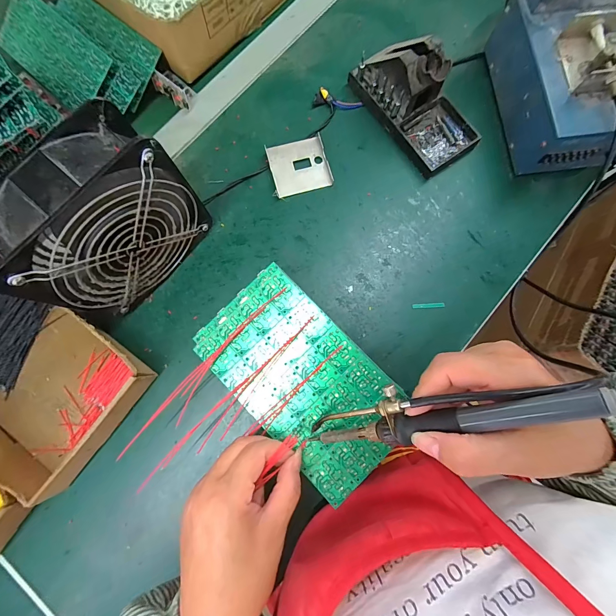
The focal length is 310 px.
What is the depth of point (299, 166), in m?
0.363
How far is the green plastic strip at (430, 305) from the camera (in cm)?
34.4
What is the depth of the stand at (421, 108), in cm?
34.6
